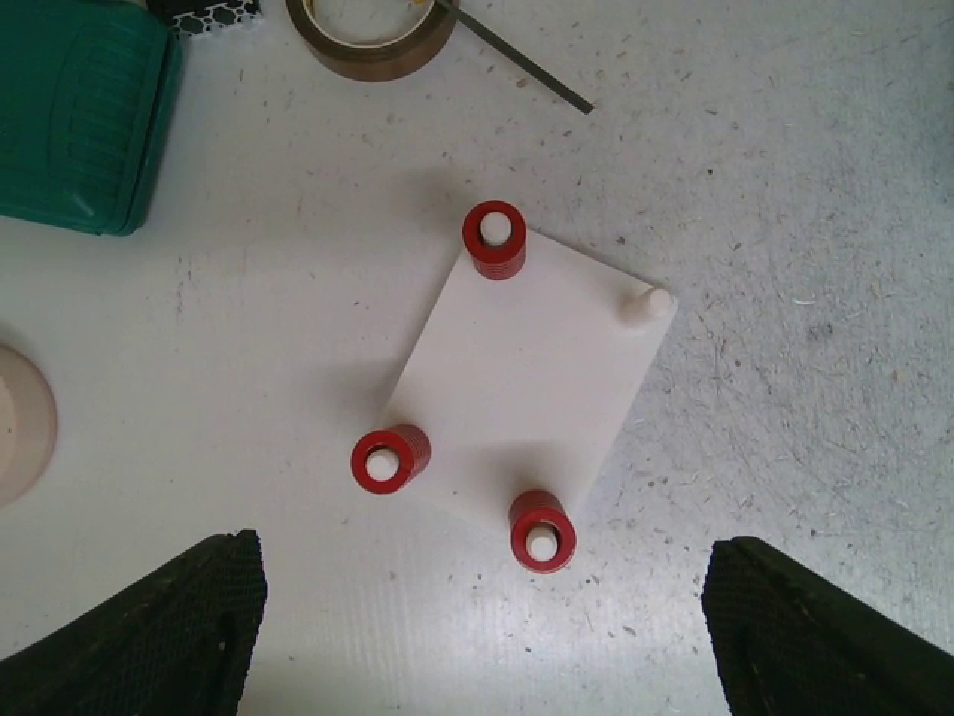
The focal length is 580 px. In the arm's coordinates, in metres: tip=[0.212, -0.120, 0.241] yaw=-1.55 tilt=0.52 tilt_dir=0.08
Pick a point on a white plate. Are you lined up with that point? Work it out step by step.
White plate: at (529, 375)
Where the gripper would land: (510, 457)
Gap right in the image ~ 0.011 m
Gap up in the image ~ 0.045 m
Image right, in the arm's axes = (cos(yaw), sin(yaw)) = (cos(-1.55), sin(-1.55)) = (0.021, -1.000)
Image up, in the arm's axes = (-sin(yaw), cos(yaw)) = (1.000, 0.021)
Move = gap right * image right + gap up * image up = 0.011 * (0.021, -1.000) + 0.045 * (1.000, 0.021) = (0.045, -0.010) m
Target = tip + move = (0.212, -0.120) + (0.045, -0.010) = (0.257, -0.130) m
Distance to move = sqrt(0.045**2 + (-0.010)**2) = 0.046 m
Lined up (within 0.02 m)? 0.046 >= 0.02, so no
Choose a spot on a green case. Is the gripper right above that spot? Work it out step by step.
Green case: at (75, 121)
Where the gripper would land: (510, 457)
Gap right in the image ~ -0.226 m
Gap up in the image ~ 0.180 m
Image right, in the arm's axes = (cos(yaw), sin(yaw)) = (cos(-1.55), sin(-1.55)) = (0.021, -1.000)
Image up, in the arm's axes = (-sin(yaw), cos(yaw)) = (1.000, 0.021)
Move = gap right * image right + gap up * image up = -0.226 * (0.021, -1.000) + 0.180 * (1.000, 0.021) = (0.175, 0.230) m
Target = tip + move = (0.212, -0.120) + (0.175, 0.230) = (0.387, 0.110) m
Distance to move = sqrt(0.175**2 + 0.230**2) = 0.289 m
Lined up (within 0.02 m)? 0.289 >= 0.02, so no
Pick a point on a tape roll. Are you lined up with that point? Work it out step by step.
Tape roll: at (374, 30)
Where the gripper would land: (510, 457)
Gap right in the image ~ -0.078 m
Gap up in the image ~ 0.253 m
Image right, in the arm's axes = (cos(yaw), sin(yaw)) = (cos(-1.55), sin(-1.55)) = (0.021, -1.000)
Image up, in the arm's axes = (-sin(yaw), cos(yaw)) = (1.000, 0.021)
Move = gap right * image right + gap up * image up = -0.078 * (0.021, -1.000) + 0.253 * (1.000, 0.021) = (0.251, 0.083) m
Target = tip + move = (0.212, -0.120) + (0.251, 0.083) = (0.463, -0.037) m
Distance to move = sqrt(0.251**2 + 0.083**2) = 0.264 m
Lined up (within 0.02 m)? 0.264 >= 0.02, so no
